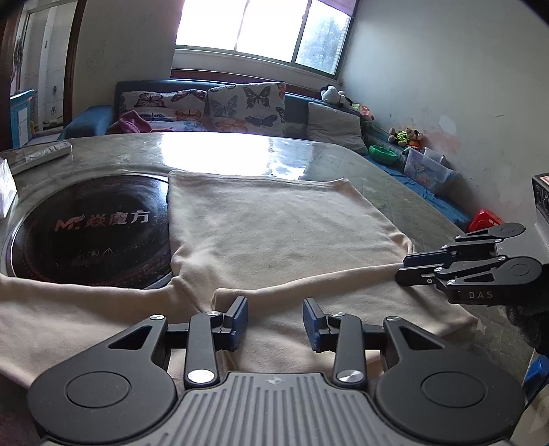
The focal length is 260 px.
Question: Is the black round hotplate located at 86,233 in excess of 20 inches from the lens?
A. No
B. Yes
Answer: A

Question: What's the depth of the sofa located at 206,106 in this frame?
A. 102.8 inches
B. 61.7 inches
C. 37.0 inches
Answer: B

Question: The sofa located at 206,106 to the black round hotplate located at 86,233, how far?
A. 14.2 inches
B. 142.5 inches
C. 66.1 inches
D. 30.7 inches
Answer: C

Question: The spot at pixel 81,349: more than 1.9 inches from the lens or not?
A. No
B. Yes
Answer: B

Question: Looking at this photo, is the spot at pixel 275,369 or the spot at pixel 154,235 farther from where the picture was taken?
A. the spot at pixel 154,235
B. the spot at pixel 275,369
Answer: A

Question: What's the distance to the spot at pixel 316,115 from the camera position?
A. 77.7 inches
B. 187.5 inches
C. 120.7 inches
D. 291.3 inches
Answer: A

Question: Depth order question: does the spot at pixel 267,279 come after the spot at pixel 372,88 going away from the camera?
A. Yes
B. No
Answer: B

